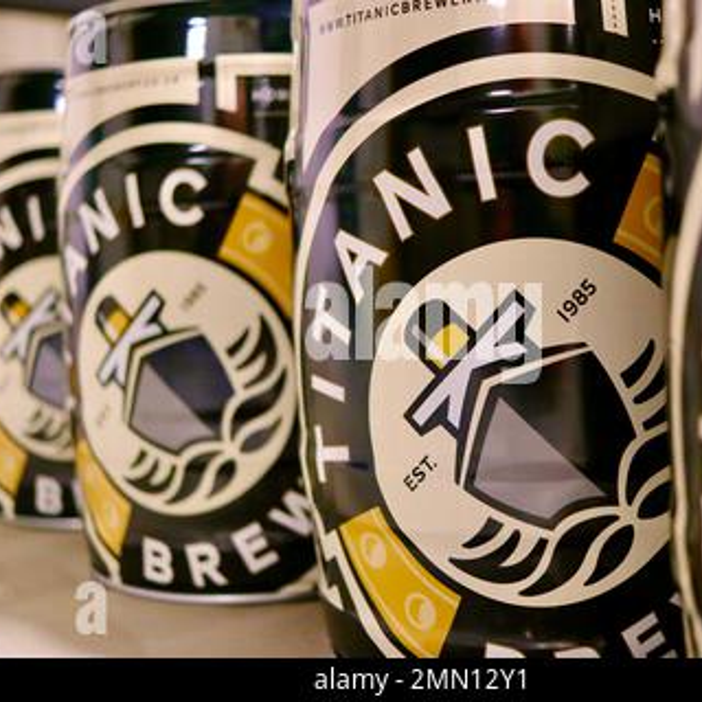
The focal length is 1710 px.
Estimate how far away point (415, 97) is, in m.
0.636
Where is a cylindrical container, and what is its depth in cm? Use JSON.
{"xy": [16, 299], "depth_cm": 93.0}
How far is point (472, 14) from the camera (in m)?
0.625
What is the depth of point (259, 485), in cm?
78.0
